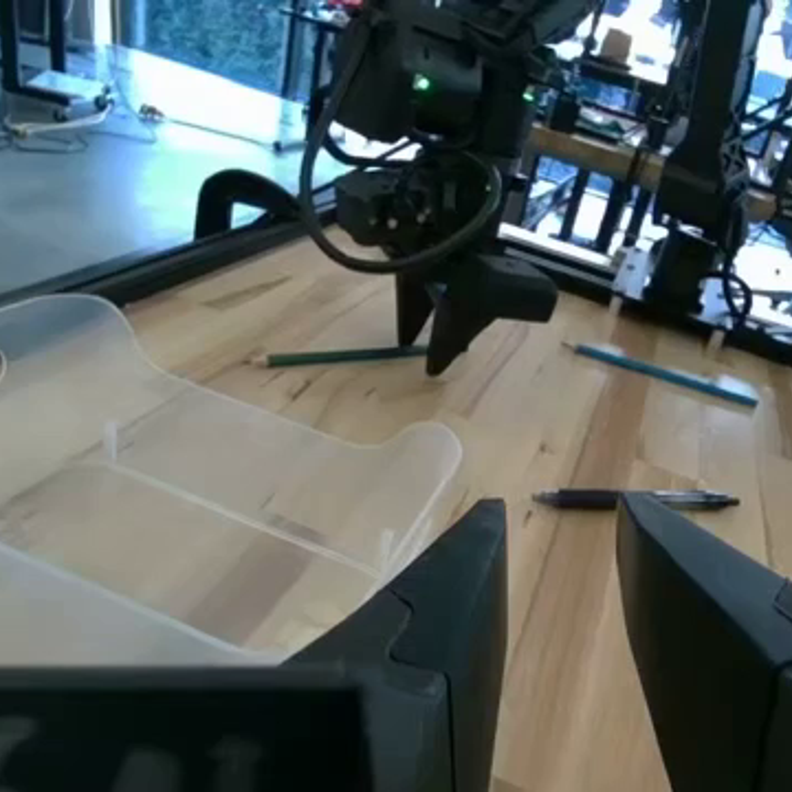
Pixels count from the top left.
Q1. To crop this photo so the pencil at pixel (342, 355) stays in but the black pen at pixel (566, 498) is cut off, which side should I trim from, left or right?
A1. right

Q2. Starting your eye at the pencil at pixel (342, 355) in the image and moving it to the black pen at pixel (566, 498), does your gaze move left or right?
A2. right

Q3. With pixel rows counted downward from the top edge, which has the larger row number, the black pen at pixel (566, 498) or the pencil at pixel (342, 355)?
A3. the black pen

